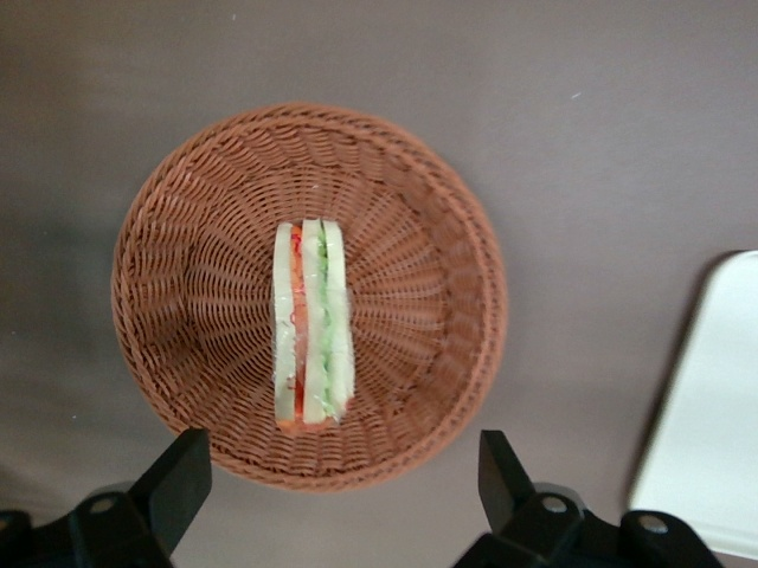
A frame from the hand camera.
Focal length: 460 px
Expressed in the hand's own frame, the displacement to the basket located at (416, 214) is two inches right, three inches up and eight inches forward.
